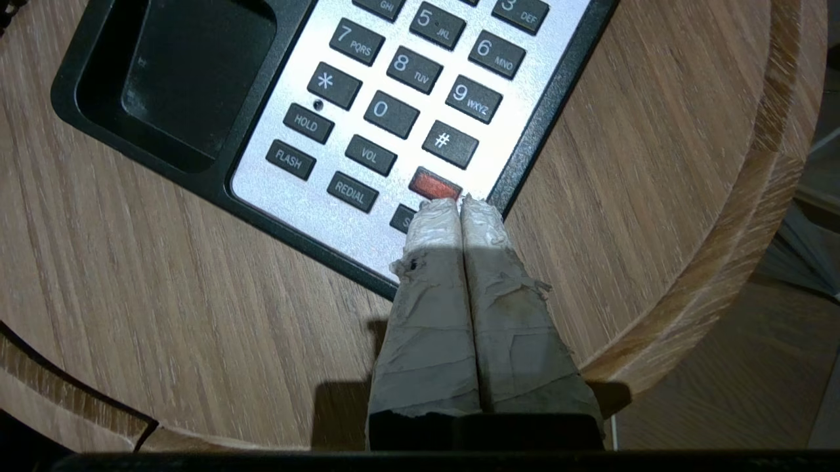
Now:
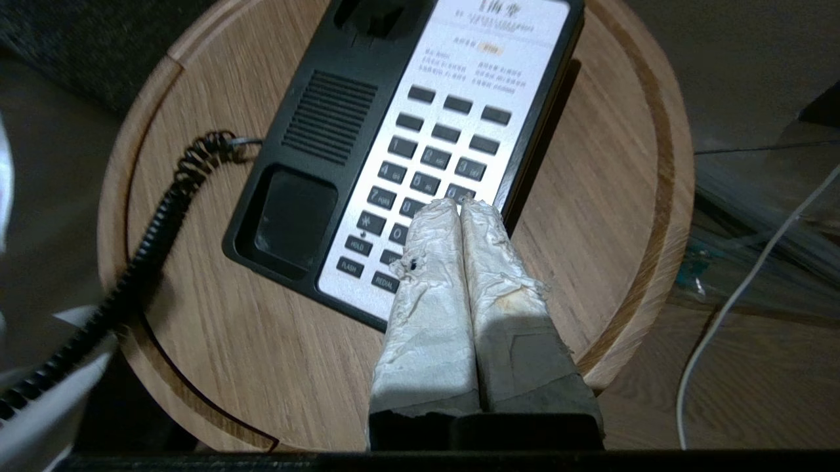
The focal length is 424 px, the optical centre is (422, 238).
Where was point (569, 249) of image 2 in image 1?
[627, 172]
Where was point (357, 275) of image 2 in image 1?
[302, 175]
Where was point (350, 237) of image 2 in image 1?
[294, 108]
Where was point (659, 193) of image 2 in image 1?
[765, 104]
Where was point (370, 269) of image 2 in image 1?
[327, 166]
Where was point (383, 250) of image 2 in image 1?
[353, 135]
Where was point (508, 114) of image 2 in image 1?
out of view
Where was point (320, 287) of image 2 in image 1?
[235, 189]
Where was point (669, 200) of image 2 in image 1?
[781, 116]
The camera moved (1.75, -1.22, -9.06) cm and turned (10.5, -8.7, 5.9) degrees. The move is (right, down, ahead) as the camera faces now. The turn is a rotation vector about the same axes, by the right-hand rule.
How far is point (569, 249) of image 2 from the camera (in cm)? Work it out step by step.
In image 1: (627, 172)
Lens distortion: small
Without the rotation = (627, 172) rotated by (-10.5, 8.7, -5.9) degrees = (704, 222)
Shift in x = 704 - 569 = 135 px
Pixels from centre = 704 - 422 = 282 px
Depth = (focal length · move right - pixels from centre · move ahead) / shift = (424 · 1.75 - 282 · (-9.06)) / 135 = (742 - (-2554.92)) / 135 = 3296.92 / 135 = 24.4 cm
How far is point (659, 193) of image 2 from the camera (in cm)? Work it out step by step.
In image 1: (765, 104)
Lens distortion: small
Without the rotation = (765, 104) rotated by (-10.5, 8.7, -5.9) degrees = (850, 132)
Shift in x = 850 - 659 = 191 px
Pixels from centre = 850 - 422 = 428 px
Depth = (focal length · move right - pixels from centre · move ahead) / shift = (424 · 1.75 - 428 · (-9.06)) / 191 = (742 - (-3877.68)) / 191 = 4619.68 / 191 = 24.2 cm
